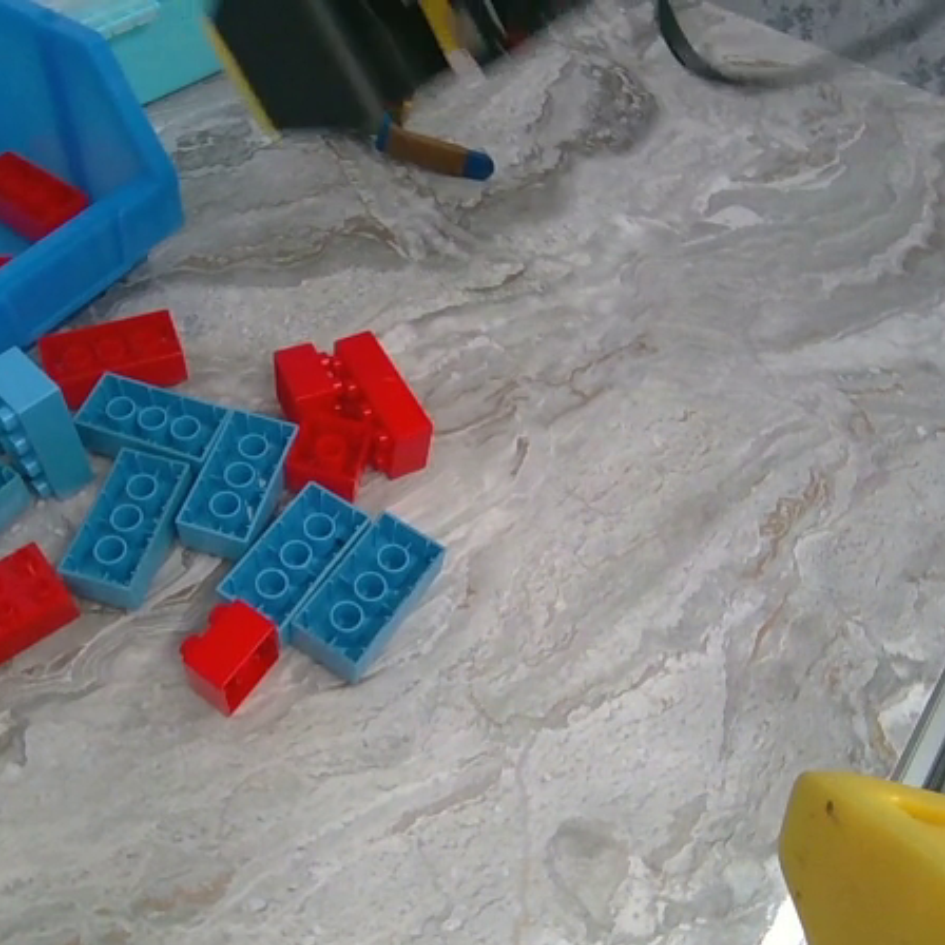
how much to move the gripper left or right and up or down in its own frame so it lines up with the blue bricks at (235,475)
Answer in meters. left: 0.059; down: 0.072
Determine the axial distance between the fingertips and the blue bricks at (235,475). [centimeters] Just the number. 26.3
